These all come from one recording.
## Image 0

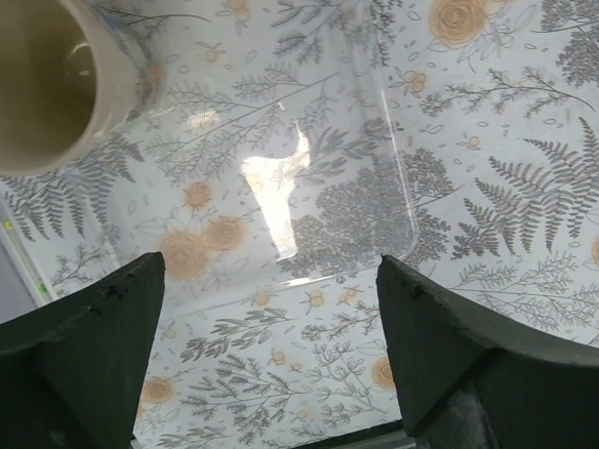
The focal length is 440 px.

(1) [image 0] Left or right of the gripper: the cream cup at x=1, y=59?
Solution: left
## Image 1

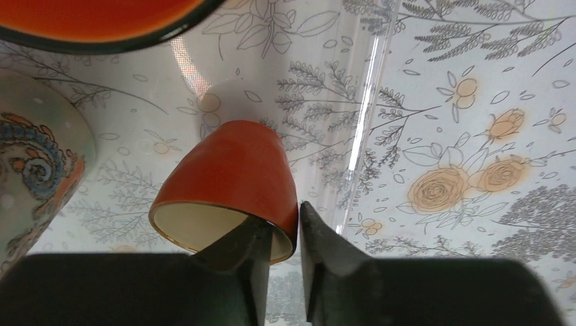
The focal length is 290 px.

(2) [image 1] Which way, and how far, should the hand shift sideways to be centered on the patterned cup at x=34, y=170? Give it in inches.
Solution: 4.1 inches left
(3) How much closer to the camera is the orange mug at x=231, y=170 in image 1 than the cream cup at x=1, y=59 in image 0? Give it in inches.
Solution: 4.8 inches
